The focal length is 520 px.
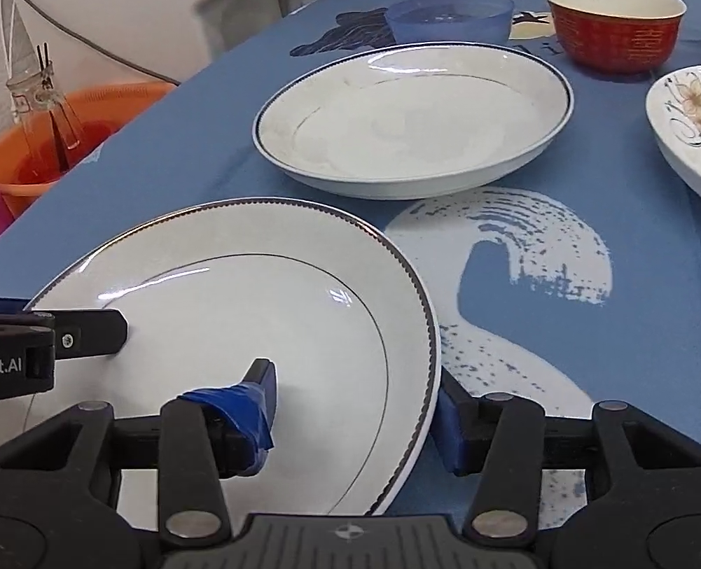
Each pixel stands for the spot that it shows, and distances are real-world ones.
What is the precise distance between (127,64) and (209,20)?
0.171 m

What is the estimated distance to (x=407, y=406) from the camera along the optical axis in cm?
13.0

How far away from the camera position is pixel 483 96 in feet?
0.991

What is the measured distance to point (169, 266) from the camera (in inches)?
7.73

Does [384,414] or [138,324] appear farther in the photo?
[138,324]

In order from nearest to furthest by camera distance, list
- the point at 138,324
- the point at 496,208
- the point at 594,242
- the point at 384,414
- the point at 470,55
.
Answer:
the point at 384,414 < the point at 138,324 < the point at 594,242 < the point at 496,208 < the point at 470,55

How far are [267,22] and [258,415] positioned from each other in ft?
2.684

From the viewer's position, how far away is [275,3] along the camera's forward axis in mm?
783

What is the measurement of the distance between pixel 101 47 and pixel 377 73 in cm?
59.9

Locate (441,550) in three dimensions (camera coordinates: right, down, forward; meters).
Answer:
(0.011, 0.032, 0.055)

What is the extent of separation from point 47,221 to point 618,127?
1.246 feet

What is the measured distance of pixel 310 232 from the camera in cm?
18.2

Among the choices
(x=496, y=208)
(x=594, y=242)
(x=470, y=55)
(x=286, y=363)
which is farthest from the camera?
(x=470, y=55)

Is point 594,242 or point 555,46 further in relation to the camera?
point 555,46

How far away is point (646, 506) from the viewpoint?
5.7 centimetres

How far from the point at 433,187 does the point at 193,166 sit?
0.182m

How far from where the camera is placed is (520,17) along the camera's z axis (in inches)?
17.99

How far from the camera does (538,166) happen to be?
0.850 ft

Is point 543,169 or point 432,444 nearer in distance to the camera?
point 432,444

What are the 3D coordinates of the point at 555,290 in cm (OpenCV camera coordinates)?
(8.1, 0.3, 19.6)

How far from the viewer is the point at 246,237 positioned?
192mm

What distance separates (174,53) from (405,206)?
584 millimetres

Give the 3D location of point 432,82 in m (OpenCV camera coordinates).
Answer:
(0.055, -0.133, 0.327)
